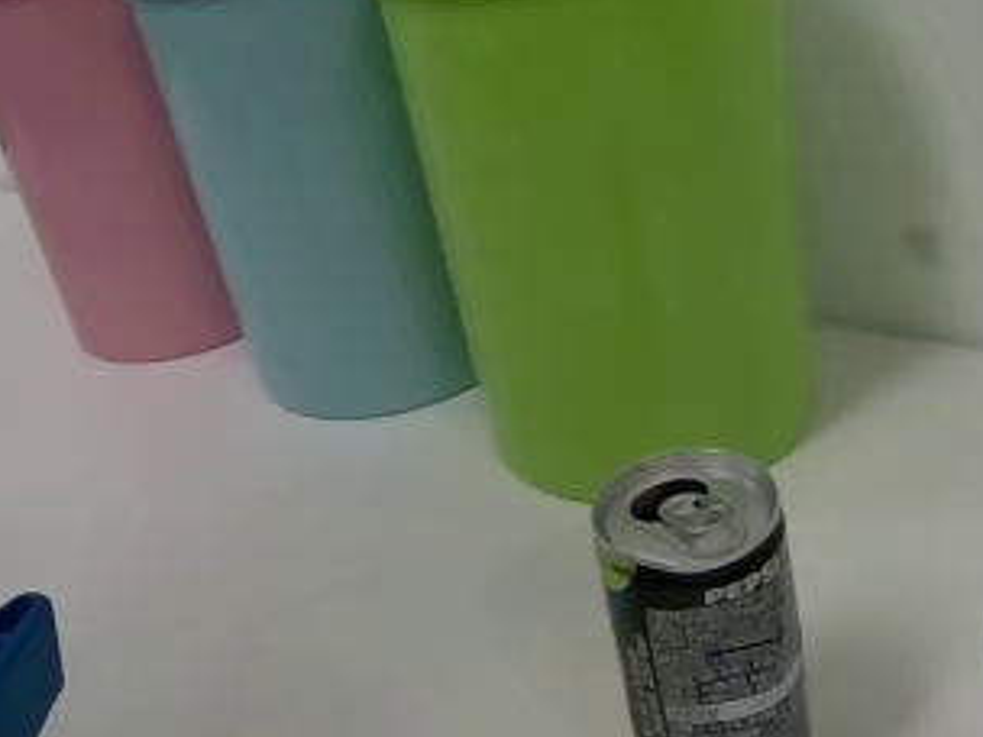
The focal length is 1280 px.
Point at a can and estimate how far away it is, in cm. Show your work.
Location: (700, 589)
Edge pixels: (621, 660), (796, 627)
Span in the image = √((796 − 621)² + (660 − 627)²) = 178 px
True span ≈ 4.9 cm
Depth = focal length × true span / span in the image = 1280 × 4.9 / 178 = 35.2 cm
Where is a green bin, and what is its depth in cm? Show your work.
Location: (609, 153)
Edge pixels: (439, 223), (792, 155)
Span in the image = √((792 − 439)² + (223 − 155)²) = 359 px
True span ≈ 14.1 cm
Depth = focal length × true span / span in the image = 1280 × 14.1 / 359 = 50.3 cm
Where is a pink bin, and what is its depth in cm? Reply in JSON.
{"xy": [53, 50], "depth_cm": 64.6}
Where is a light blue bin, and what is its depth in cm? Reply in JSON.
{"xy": [279, 88], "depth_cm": 55.6}
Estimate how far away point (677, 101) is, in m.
0.454
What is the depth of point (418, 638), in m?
0.476
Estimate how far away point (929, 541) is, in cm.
47.1
